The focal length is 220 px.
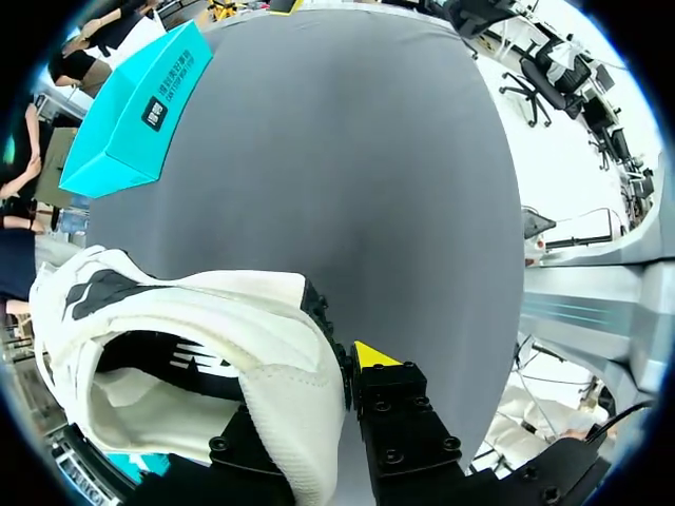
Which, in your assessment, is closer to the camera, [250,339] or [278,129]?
[250,339]

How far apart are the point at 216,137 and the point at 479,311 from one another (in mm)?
512

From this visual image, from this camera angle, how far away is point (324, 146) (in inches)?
11.68

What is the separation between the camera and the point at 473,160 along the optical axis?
0.975ft

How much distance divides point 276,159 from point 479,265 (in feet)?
1.122

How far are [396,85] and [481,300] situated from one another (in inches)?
15.59

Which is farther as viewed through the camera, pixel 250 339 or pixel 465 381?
pixel 465 381

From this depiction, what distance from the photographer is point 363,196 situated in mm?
294

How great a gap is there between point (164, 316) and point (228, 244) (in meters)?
0.248

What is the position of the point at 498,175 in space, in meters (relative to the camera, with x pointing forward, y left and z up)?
(0.296, -0.286, 0.146)

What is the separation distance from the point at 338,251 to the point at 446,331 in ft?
0.650

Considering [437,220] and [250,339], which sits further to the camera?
[437,220]

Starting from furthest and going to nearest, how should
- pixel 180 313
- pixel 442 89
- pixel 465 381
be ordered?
1. pixel 442 89
2. pixel 465 381
3. pixel 180 313

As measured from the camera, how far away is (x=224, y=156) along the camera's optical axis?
29.5 cm

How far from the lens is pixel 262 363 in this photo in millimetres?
62

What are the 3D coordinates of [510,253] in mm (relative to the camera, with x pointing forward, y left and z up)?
(290, -294, 8)

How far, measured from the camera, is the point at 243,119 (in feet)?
0.980

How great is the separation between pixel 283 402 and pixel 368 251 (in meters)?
0.248

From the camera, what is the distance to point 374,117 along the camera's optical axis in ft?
0.983

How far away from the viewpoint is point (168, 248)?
0.289m

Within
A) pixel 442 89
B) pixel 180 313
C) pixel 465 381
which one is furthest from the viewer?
pixel 442 89

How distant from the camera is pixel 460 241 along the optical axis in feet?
0.956

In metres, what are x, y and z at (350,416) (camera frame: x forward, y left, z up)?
(0.279, -0.022, -0.244)
